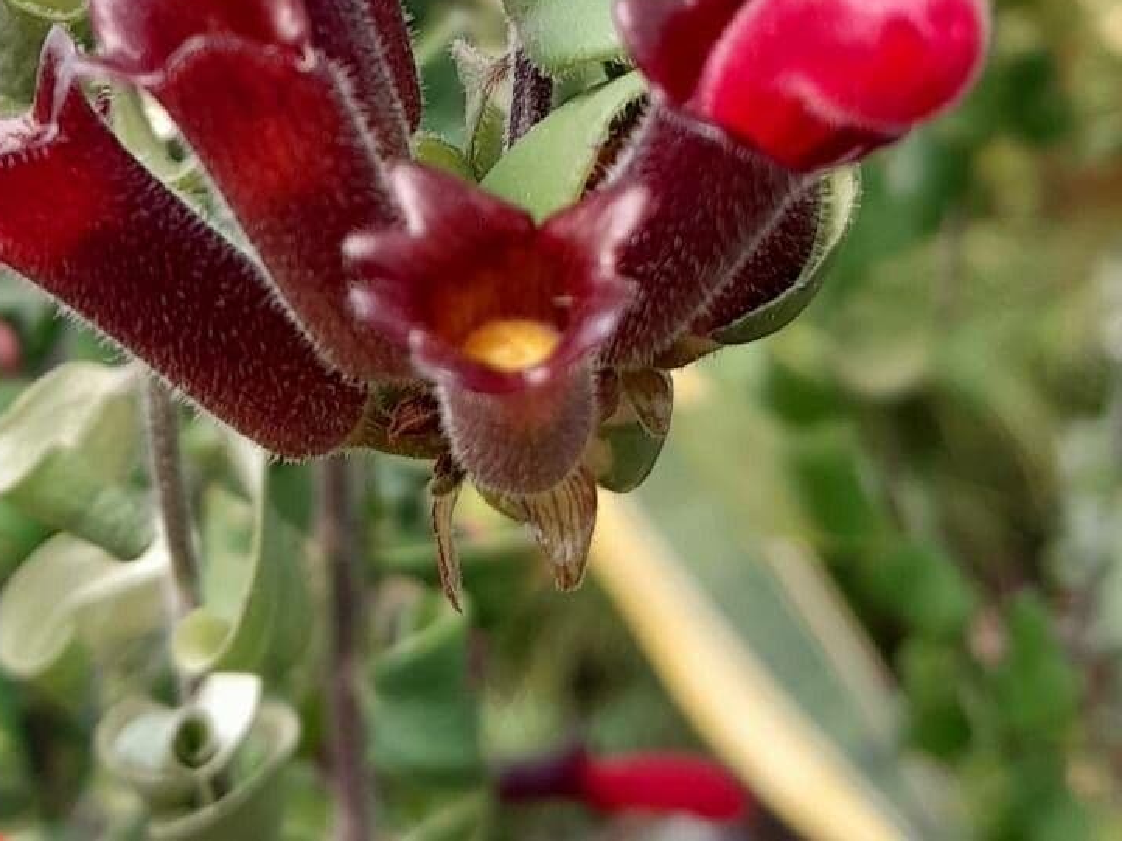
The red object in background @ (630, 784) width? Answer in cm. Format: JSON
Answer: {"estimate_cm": 0.6}
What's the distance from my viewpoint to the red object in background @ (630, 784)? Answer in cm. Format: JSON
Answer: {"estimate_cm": 24.0}
